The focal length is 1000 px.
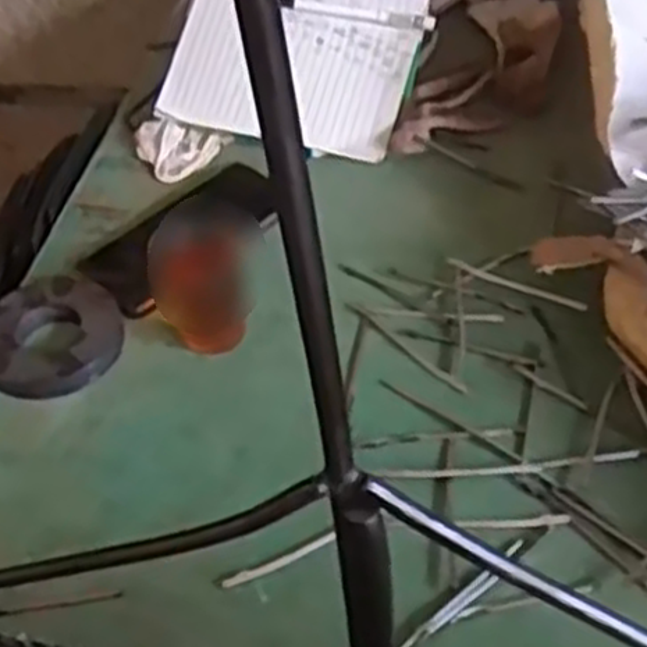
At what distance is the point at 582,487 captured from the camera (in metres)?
0.581

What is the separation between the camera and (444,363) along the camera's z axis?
0.660 m

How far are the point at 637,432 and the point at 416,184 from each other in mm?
278

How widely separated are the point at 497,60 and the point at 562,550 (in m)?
0.475

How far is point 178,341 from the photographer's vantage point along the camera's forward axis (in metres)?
0.702

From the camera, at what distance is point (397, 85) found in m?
0.840

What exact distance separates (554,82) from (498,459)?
0.405 m

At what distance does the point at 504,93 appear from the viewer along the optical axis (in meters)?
0.849

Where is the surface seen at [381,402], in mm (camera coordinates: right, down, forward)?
(37, 50, 638)

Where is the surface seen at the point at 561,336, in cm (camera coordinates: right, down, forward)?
(16.0, 0.8, 66.6)

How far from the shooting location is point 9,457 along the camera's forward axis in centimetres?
63.1

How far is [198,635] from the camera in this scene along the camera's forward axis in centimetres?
55.1

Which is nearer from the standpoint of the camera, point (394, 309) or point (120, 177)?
point (394, 309)

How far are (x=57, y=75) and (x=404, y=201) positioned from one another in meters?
0.782

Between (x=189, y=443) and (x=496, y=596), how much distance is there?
22.1cm

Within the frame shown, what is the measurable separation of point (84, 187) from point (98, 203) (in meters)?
0.024

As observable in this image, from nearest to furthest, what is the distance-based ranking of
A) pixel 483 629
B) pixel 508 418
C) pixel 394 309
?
pixel 483 629 → pixel 508 418 → pixel 394 309

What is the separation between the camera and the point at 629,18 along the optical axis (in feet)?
2.696

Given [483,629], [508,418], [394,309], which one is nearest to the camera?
[483,629]

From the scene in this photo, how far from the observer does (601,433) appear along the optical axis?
1.987 feet

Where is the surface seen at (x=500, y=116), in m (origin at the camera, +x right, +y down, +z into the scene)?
(0.149, -0.175, 0.837)

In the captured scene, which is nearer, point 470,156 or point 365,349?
point 365,349
